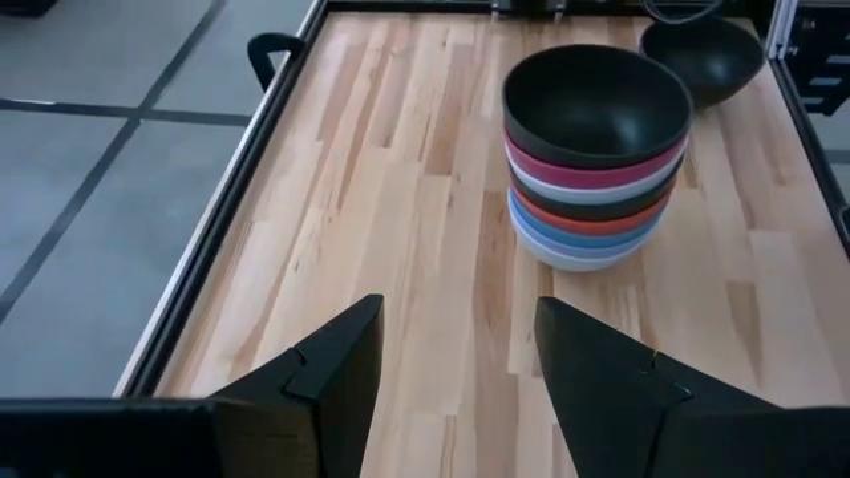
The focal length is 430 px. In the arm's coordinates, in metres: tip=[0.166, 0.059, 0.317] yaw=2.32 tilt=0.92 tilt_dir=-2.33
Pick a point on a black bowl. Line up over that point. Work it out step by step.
Black bowl: pixel (594, 100)
Spot straight below the gripper: (471, 460)
Gap right in the picture: about 0.134 m
Gap up in the picture: about 0.292 m
Picture right, in the arm's axes = (cos(yaw), sin(yaw)) = (cos(2.32), sin(2.32)) = (-0.681, 0.732)
Picture up, in the arm's axes = (-sin(yaw), cos(yaw)) = (-0.732, -0.681)
Move = gap right * picture right + gap up * picture up = 0.134 * (-0.681, 0.732) + 0.292 * (-0.732, -0.681) = (-0.305, -0.101) m
Goal = tip + move = (0.166, 0.059) + (-0.305, -0.101) = (-0.139, -0.042) m
Length of the move = sqrt((-0.305)^2 + (-0.101)^2) = 0.321 m
Lined up before moving (within 0.02 m)? 0.321 >= 0.02, so no
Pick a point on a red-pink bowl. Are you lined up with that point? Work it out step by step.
Red-pink bowl: pixel (555, 174)
Spot straight below the gripper: (471, 460)
Gap right in the picture: about 0.076 m
Gap up in the picture: about 0.182 m
Picture right, in the arm's axes = (cos(yaw), sin(yaw)) = (cos(2.32), sin(2.32)) = (-0.681, 0.732)
Picture up, in the arm's axes = (-sin(yaw), cos(yaw)) = (-0.732, -0.681)
Move = gap right * picture right + gap up * picture up = 0.076 * (-0.681, 0.732) + 0.182 * (-0.732, -0.681) = (-0.185, -0.068) m
Goal = tip + move = (0.166, 0.059) + (-0.185, -0.068) = (-0.019, -0.009) m
Length of the move = sqrt((-0.185)^2 + (-0.068)^2) = 0.197 m
Lined up (within 0.02 m)? 0.197 >= 0.02, so no
